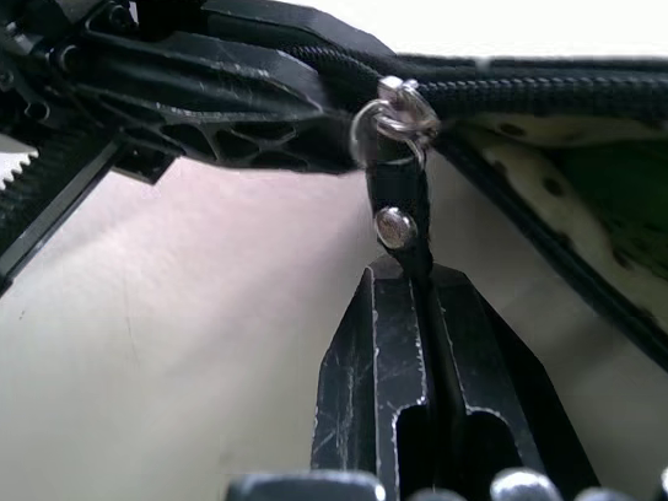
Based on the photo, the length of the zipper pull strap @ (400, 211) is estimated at 19 mm.
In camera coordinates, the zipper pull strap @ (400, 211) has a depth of 76 mm.
